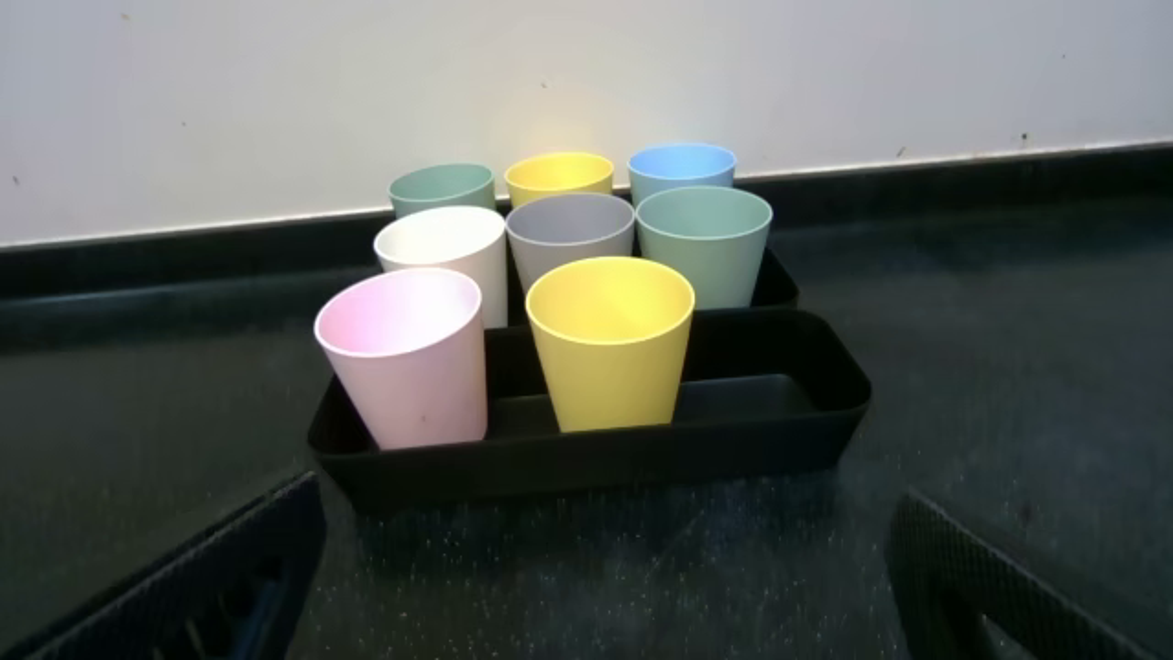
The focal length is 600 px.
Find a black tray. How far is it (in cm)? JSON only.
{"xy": [776, 391], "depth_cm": 36.4}
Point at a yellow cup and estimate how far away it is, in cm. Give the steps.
Pixel: (609, 303)
Edges: (606, 256), (620, 426)
Size in the image = sqrt((620 - 606)^2 + (426 - 256)^2) = 171 px
Real size ≈ 9.4 cm
Depth = focal length * real size / size in the image = 600 * 9.4 / 171 = 33.0 cm
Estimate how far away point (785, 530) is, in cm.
28.4
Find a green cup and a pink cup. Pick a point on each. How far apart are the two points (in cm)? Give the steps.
Green cup: pixel (702, 220), depth ≈ 41.1 cm
Pink cup: pixel (396, 327), depth ≈ 32.6 cm
Difference in the image plane ≈ 20.1 cm
Depth difference = 41.1 - 32.6 = 8.5 cm
Distance = sqrt(difference in the image plane^2 + depth difference^2) = sqrt(20.1^2 + 8.5^2) = 21.8 cm
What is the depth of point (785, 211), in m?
0.57
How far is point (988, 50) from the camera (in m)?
0.53
